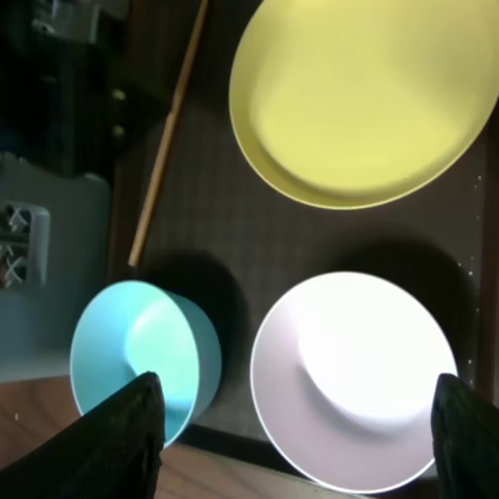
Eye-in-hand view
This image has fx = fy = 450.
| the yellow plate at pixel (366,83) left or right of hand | right |
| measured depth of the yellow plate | 31 centimetres |
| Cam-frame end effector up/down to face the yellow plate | up |
